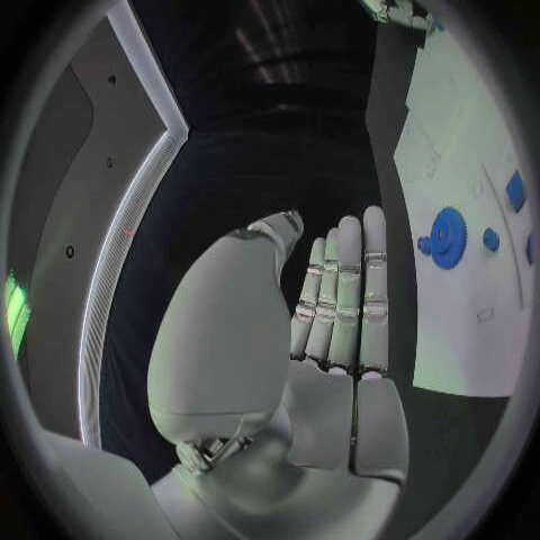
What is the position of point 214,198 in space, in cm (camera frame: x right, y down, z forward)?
(-34.6, -34.1, 83.7)

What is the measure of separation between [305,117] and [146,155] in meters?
1.33

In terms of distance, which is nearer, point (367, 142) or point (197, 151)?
point (367, 142)

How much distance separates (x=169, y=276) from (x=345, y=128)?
1289mm

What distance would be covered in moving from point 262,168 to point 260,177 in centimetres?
5.6

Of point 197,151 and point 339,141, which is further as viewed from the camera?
point 197,151

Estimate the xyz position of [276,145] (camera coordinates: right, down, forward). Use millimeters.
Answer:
(21, -610, 823)

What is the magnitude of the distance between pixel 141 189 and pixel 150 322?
935 millimetres

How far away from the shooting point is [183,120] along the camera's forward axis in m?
1.06

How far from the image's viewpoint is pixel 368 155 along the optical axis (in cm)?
68.7

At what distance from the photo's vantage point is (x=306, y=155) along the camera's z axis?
75.5cm

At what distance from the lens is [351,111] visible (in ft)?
2.29

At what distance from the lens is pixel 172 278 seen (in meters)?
0.79

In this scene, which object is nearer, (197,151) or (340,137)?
(340,137)

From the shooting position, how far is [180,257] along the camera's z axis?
80.7 centimetres

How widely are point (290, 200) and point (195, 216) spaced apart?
57.4 cm

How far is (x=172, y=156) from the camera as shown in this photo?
1.11 m

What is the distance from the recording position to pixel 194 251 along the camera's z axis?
789 mm

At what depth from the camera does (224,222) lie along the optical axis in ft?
2.55

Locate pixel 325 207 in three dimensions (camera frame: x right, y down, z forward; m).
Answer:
(0.245, -0.233, 0.666)

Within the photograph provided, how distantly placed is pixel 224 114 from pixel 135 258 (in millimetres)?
1183
